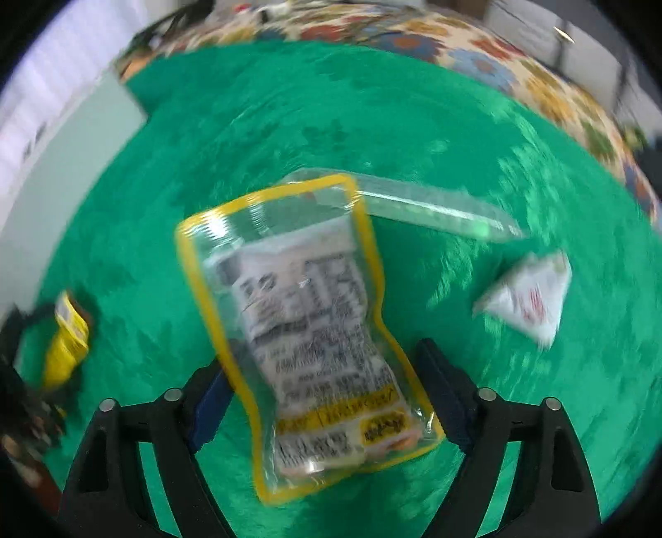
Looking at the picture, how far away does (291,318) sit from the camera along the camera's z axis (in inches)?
4.02

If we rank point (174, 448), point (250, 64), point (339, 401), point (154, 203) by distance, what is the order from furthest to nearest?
point (250, 64)
point (154, 203)
point (339, 401)
point (174, 448)

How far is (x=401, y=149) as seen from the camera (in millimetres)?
159

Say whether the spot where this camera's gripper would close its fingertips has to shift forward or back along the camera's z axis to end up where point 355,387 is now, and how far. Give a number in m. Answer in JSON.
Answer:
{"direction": "back", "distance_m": 0.035}

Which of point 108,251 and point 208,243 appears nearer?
point 208,243

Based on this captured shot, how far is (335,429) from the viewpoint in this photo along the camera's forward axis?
88mm

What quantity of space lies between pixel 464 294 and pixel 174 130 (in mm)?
297

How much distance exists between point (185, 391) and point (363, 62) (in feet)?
1.050

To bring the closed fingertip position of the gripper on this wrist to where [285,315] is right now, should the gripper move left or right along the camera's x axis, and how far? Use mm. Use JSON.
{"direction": "left", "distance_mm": 18}

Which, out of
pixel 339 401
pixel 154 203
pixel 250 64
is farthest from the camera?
pixel 250 64

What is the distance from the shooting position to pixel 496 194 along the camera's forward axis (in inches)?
5.56

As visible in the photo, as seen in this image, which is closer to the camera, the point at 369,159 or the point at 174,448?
the point at 174,448

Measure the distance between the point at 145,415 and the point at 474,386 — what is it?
11.3cm

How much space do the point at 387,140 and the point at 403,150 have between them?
0.59 inches

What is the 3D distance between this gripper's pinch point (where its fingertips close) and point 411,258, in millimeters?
63

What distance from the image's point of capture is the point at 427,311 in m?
0.123

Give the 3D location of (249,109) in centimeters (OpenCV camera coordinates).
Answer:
(-7.2, -15.3, 19.4)

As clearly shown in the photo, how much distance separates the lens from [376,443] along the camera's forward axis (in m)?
0.084

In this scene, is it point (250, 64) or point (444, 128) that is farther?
point (250, 64)

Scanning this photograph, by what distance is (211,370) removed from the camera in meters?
0.087

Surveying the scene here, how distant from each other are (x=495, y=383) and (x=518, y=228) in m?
0.099

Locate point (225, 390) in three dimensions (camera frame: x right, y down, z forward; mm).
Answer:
(-41, 47, 89)

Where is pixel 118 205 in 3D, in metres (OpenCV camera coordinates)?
(-0.201, -0.066, 0.178)

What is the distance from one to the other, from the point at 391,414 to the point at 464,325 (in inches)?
2.44

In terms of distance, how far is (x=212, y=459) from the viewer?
4.12 inches

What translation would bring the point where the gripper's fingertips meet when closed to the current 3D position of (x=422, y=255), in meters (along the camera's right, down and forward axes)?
(0.050, -0.046, 0.003)

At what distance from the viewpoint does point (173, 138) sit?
19.7cm
